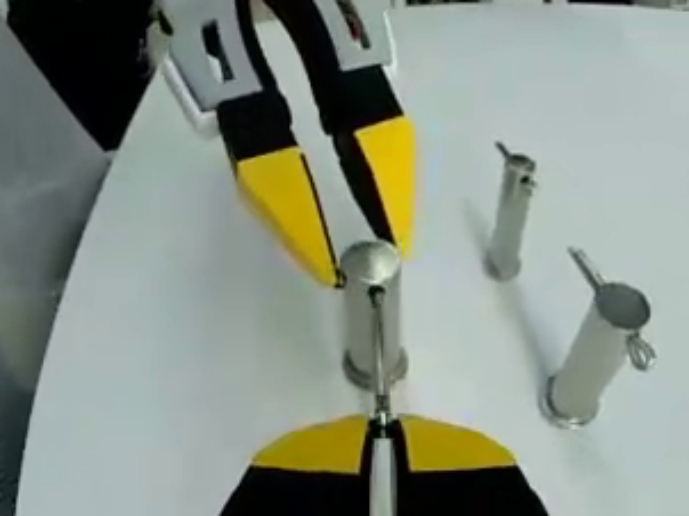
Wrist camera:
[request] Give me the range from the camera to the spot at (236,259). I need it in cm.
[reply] 24.9 cm
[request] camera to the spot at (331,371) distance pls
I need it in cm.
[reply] 19.8 cm
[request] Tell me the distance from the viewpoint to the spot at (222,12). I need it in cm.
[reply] 15.1 cm
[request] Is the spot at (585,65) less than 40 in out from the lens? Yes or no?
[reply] yes
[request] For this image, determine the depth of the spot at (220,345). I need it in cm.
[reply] 21.1 cm
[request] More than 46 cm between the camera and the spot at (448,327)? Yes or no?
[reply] no
